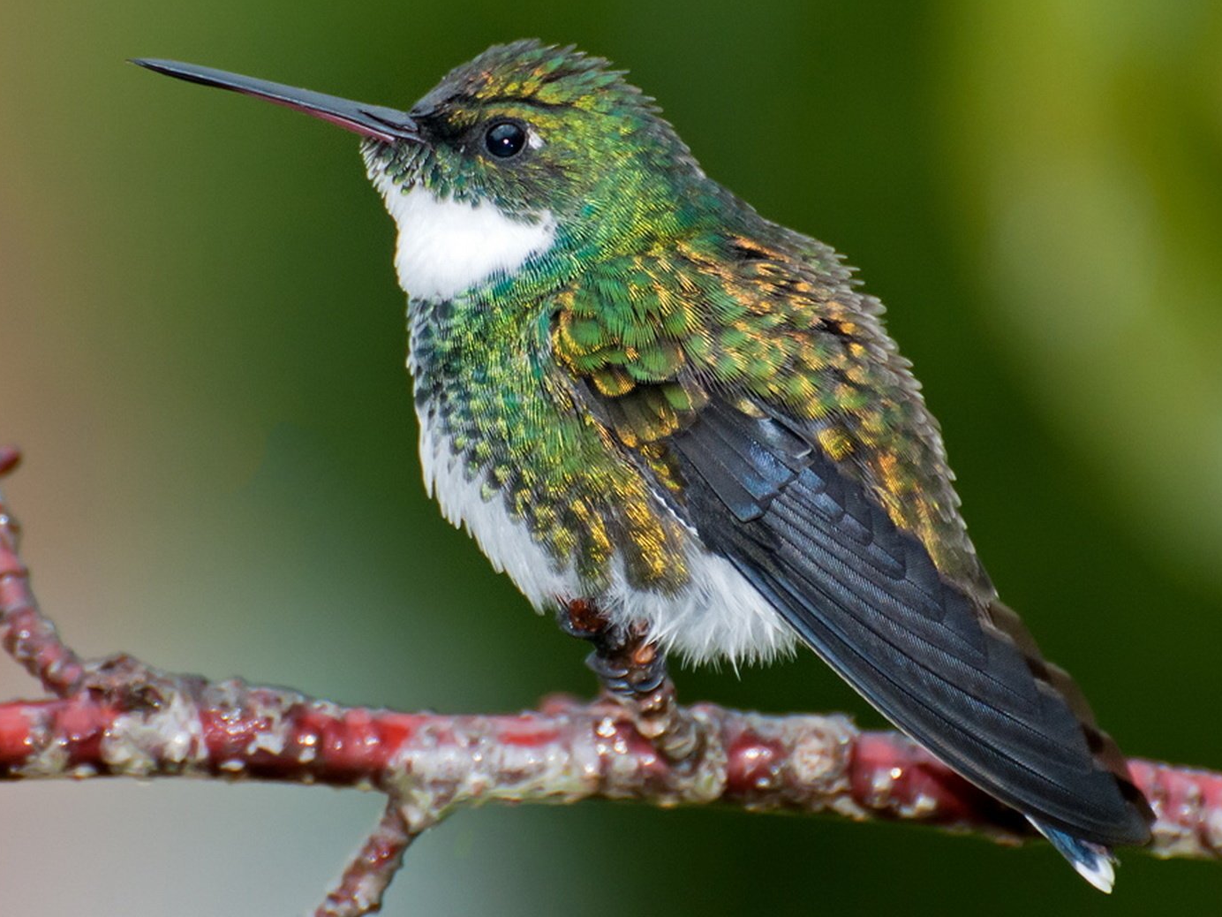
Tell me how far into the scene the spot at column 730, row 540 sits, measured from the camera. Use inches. 8 in.
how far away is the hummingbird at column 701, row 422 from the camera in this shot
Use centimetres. 20 cm.
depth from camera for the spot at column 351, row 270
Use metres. 0.27 m.
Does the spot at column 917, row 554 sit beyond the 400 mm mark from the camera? No.
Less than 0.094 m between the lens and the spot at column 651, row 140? No.
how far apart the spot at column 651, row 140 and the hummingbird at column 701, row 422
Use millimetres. 28 mm.
